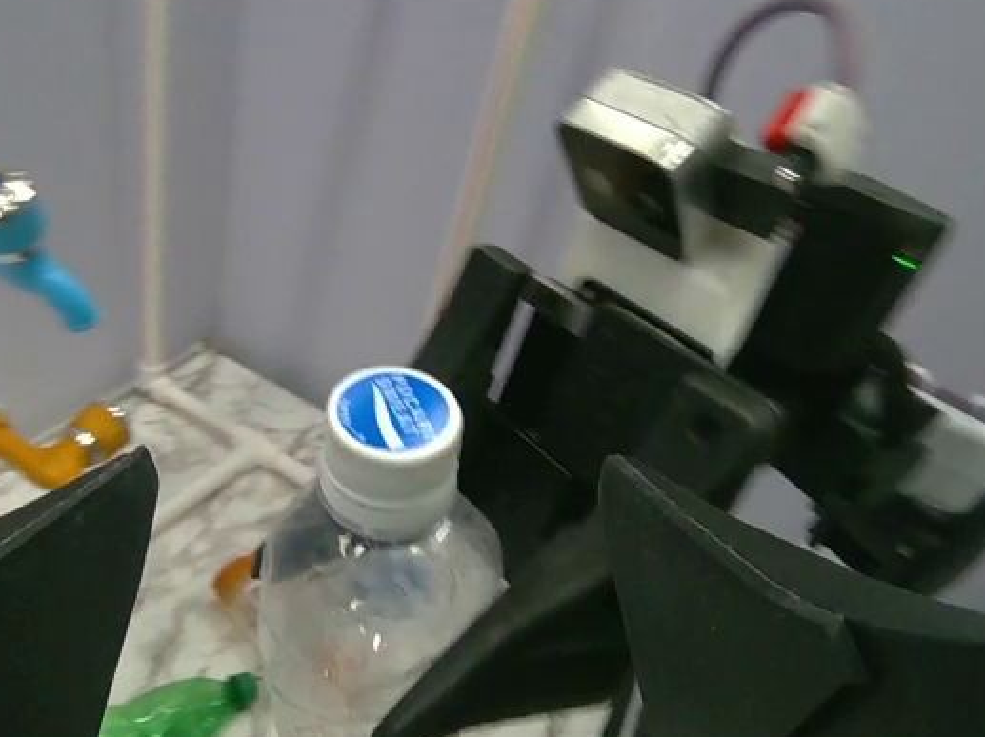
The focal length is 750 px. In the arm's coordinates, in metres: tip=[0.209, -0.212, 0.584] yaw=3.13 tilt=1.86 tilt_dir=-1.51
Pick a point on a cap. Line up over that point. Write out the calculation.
Cap: at (389, 463)
Where the gripper would land: (343, 597)
Error right in the image ≈ 0.002 m
Error up in the image ≈ 0.003 m
Image right, in the arm's axes = (cos(yaw), sin(yaw)) = (cos(3.13), sin(3.13)) = (-1.000, 0.012)
Image up, in the arm's axes = (-sin(yaw), cos(yaw)) = (-0.012, -1.000)
Move = error right × image right + error up × image up = 0.002 × (-1.000, 0.012) + 0.003 × (-0.012, -1.000) = (-0.002, -0.003) m
Target = tip + move = (0.209, -0.212) + (-0.002, -0.003) = (0.207, -0.215) m
Length of the move = √((-0.002)² + (-0.003)²) = 0.004 m
Lined up before moving (within 0.02 m)? 0.004 < 0.02, so yes
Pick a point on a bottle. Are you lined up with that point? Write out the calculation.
Bottle: at (380, 566)
Where the gripper would land: (343, 597)
Error right in the image ≈ 0.007 m
Error up in the image ≈ 0.005 m
Image right, in the arm's axes = (cos(yaw), sin(yaw)) = (cos(3.13), sin(3.13)) = (-1.000, 0.012)
Image up, in the arm's axes = (-sin(yaw), cos(yaw)) = (-0.012, -1.000)
Move = error right × image right + error up × image up = 0.007 × (-1.000, 0.012) + 0.005 × (-0.012, -1.000) = (-0.007, -0.005) m
Target = tip + move = (0.209, -0.212) + (-0.007, -0.005) = (0.202, -0.217) m
Length of the move = √((-0.007)² + (-0.005)²) = 0.009 m
Lined up (within 0.02 m)? 0.009 < 0.02, so yes
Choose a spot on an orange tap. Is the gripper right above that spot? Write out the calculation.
Orange tap: at (101, 433)
Where the gripper would land: (343, 597)
Error right in the image ≈ -0.151 m
Error up in the image ≈ 0.287 m
Image right, in the arm's axes = (cos(yaw), sin(yaw)) = (cos(3.13), sin(3.13)) = (-1.000, 0.012)
Image up, in the arm's axes = (-sin(yaw), cos(yaw)) = (-0.012, -1.000)
Move = error right × image right + error up × image up = -0.151 × (-1.000, 0.012) + 0.287 × (-0.012, -1.000) = (0.148, -0.289) m
Target = tip + move = (0.209, -0.212) + (0.148, -0.289) = (0.357, -0.501) m
Length of the move = √(0.148² + (-0.289)²) = 0.325 m
Lined up (within 0.02 m)? 0.325 ≥ 0.02, so no
